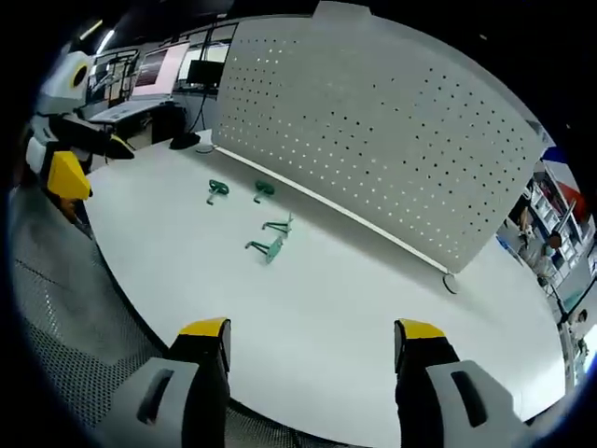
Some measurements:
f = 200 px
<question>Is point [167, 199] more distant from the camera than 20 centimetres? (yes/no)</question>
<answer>yes</answer>
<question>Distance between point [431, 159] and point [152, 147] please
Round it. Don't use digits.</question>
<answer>sixty-eight centimetres</answer>
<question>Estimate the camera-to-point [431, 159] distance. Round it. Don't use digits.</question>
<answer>twenty-seven centimetres</answer>
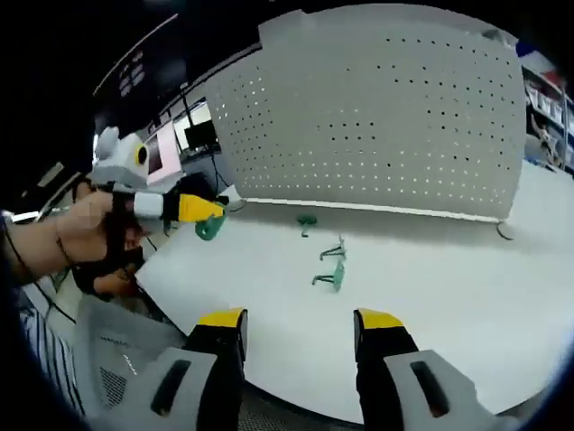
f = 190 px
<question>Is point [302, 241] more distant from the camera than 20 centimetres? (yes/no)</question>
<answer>yes</answer>
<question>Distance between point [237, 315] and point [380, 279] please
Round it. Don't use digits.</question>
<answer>twenty-one centimetres</answer>
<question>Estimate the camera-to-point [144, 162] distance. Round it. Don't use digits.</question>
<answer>nineteen centimetres</answer>
